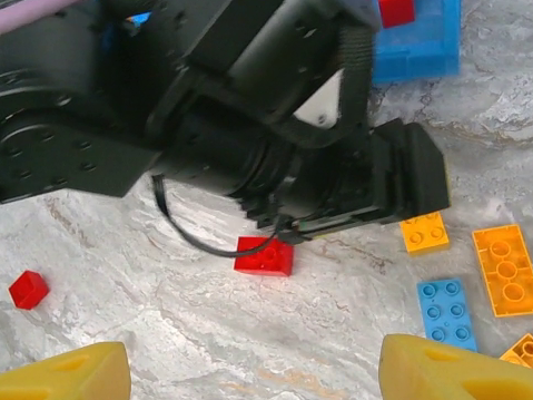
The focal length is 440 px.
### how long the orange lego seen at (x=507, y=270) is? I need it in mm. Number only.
63

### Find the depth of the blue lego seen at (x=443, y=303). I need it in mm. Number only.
318

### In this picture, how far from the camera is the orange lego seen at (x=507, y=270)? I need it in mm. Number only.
307

